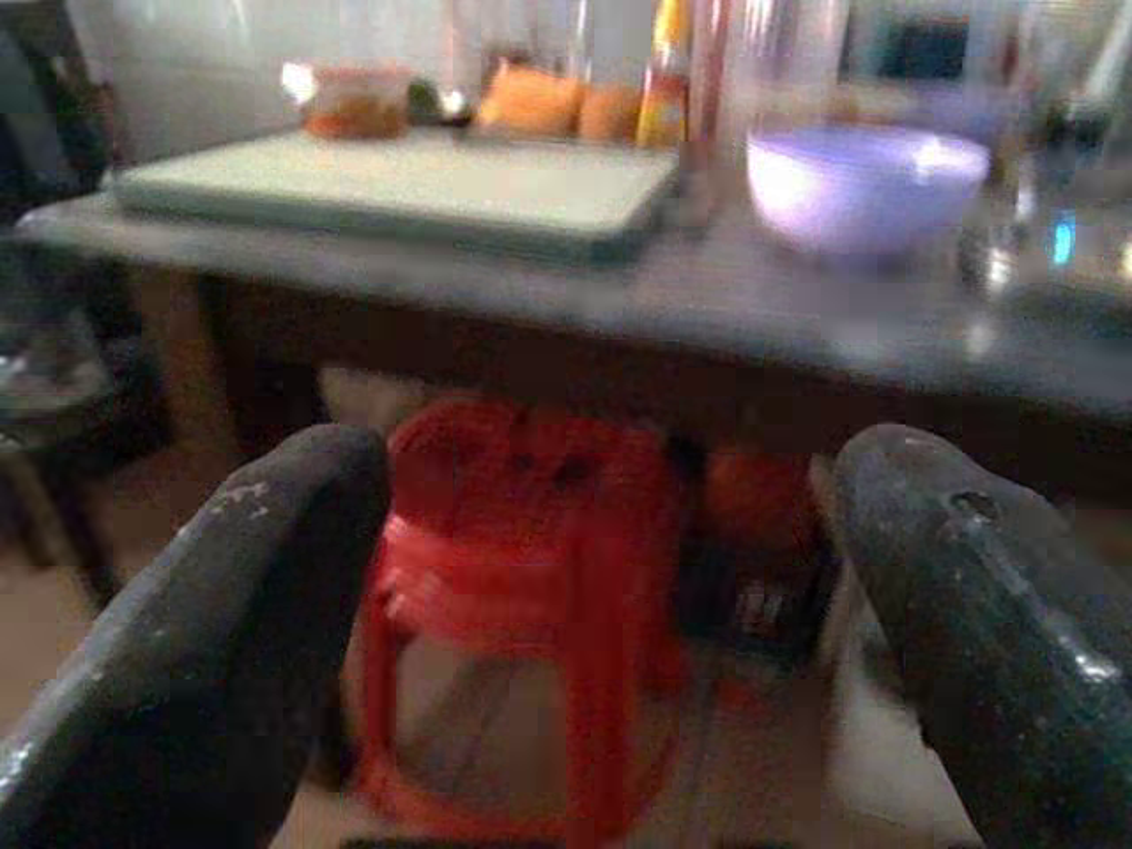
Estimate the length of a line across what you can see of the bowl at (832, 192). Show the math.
Actual size ≈ 13.4 cm
Edge pixels: (752, 192), (979, 192)
Size in pixels = 979 - 752 = 227 px
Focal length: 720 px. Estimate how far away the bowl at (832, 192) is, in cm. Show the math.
Depth = focal length · actual size / size in pixels = 720 · 13.4 / 227 = 42.5 cm
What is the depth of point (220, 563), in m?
0.064
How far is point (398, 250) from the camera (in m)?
0.422
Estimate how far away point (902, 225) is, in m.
0.416
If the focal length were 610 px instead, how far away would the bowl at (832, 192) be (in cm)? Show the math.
Depth = focal length · actual size / size in pixels = 610 · 13.4 / 227 = 36.0 cm
